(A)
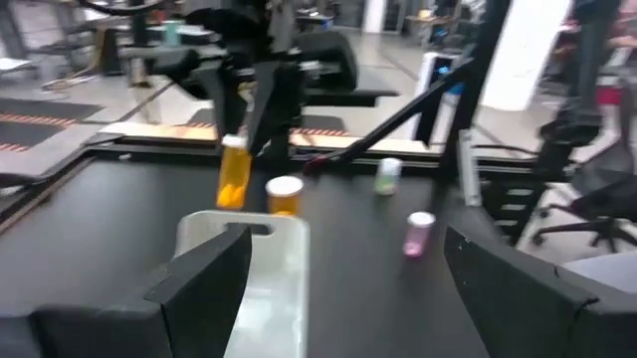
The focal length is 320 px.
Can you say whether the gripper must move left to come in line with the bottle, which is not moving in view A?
yes
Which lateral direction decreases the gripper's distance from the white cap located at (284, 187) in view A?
left
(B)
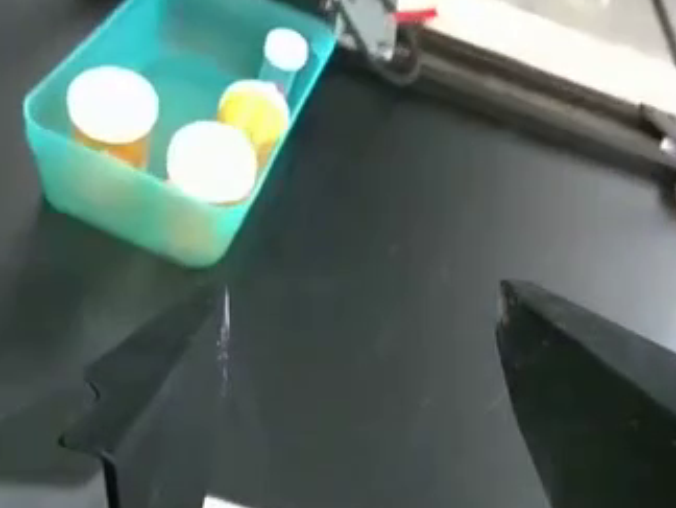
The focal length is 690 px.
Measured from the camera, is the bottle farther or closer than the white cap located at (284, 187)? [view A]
closer
